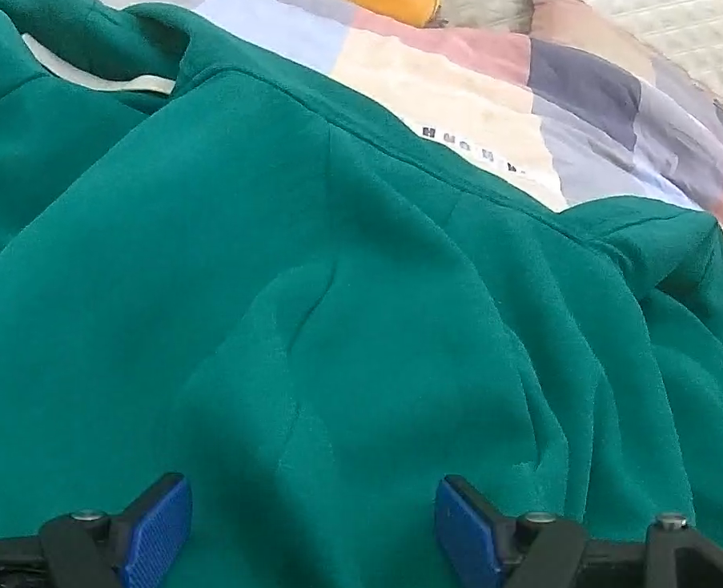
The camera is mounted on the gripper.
Give the 3D distance separating the spot at pixel [593, 207] and the spot at pixel [331, 114]. Tell me briefly.
Straight line: 18.0 cm.
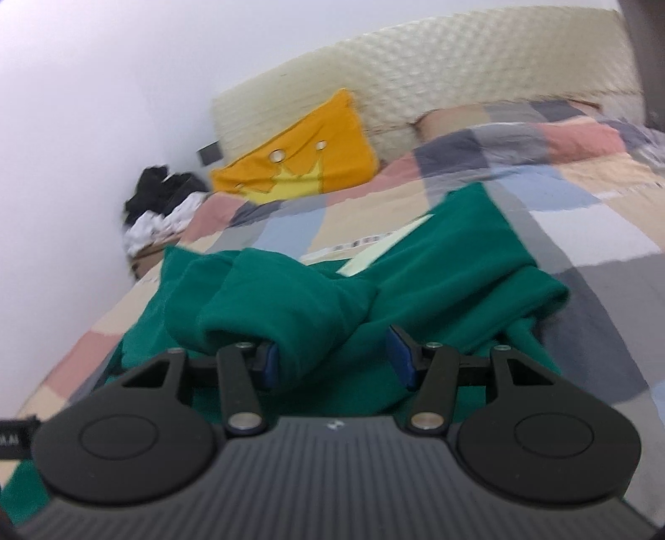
Give the 3D distance separating the spot at pixel [256, 27] and the spot at pixel [552, 222]. Tell me briefly.
Straight line: 131.5 cm.
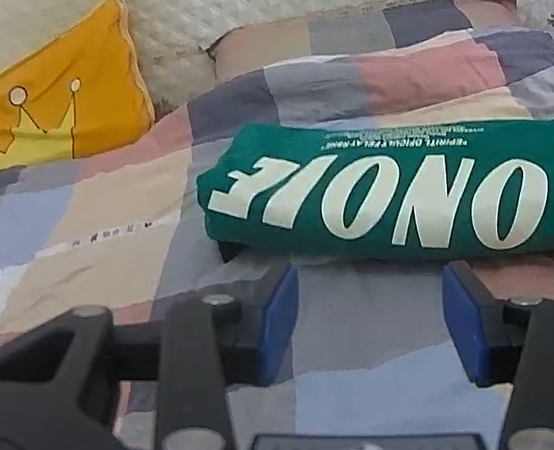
Give the 3D distance separating the spot at pixel [497, 181] and the spot at pixel [410, 198]. Tell me briefly.
Straight line: 9.2 cm.
